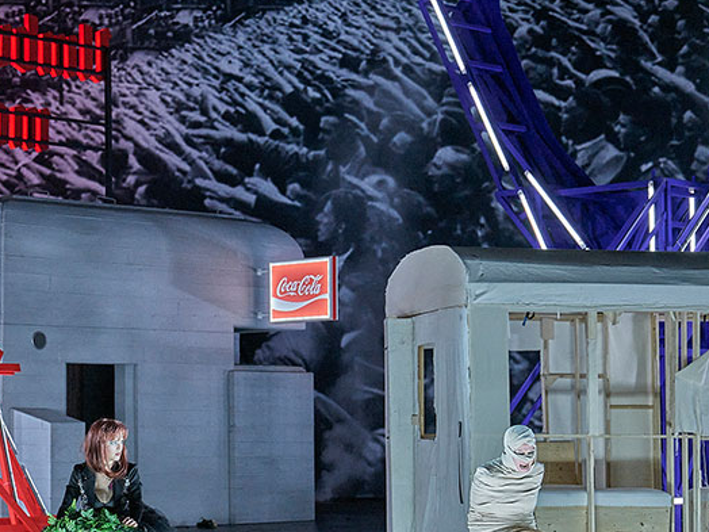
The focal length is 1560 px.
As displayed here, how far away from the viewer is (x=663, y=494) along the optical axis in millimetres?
13681

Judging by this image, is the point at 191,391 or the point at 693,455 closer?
the point at 693,455

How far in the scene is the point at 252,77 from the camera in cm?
3390

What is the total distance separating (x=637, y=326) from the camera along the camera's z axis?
15.1m

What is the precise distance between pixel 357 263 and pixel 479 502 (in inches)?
889

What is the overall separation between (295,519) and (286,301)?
311cm

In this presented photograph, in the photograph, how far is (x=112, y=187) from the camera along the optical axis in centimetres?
3363

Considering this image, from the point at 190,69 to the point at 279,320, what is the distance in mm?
14263

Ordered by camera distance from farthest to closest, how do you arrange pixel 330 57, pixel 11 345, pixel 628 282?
1. pixel 330 57
2. pixel 11 345
3. pixel 628 282

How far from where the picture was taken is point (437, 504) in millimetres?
13329

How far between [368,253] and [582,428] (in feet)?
55.3

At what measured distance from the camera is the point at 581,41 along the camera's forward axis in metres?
33.4

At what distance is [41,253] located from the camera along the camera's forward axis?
18.8 meters

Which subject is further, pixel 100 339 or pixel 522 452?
pixel 100 339

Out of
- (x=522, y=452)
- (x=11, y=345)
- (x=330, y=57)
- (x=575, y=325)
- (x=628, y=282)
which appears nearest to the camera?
(x=522, y=452)

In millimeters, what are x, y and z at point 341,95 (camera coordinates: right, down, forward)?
(-278, -3651, 33456)

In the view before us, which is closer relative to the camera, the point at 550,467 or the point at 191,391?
the point at 550,467

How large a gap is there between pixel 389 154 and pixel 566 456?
17595mm

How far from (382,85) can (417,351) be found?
19.7 metres

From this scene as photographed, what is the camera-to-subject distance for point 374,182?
3264 cm

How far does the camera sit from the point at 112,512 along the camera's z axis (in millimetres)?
8918

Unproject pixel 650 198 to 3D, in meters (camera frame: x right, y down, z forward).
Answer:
(3.87, -0.89, 20.75)

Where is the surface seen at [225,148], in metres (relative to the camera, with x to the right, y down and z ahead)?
(-2.79, -2.55, 33.60)
